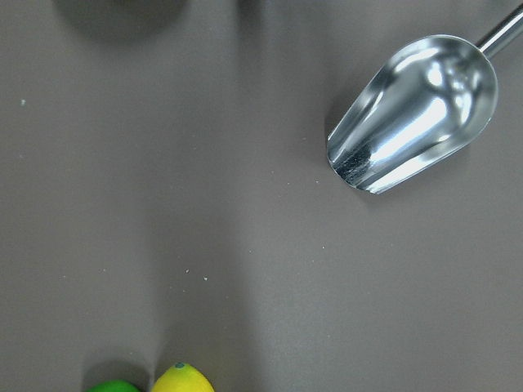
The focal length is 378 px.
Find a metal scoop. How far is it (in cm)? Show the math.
Location: (413, 110)
Edges: (404, 46), (461, 147)
Apparent size = sqrt((461 - 404)^2 + (147 - 46)^2) = 116 px
Actual size ≈ 10.0 cm
Distance from the camera = focal length * actual size / apparent size = 378 * 10.0 / 116 = 32.6 cm
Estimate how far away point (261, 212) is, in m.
0.361
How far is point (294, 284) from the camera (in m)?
0.364
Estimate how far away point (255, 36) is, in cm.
35.2
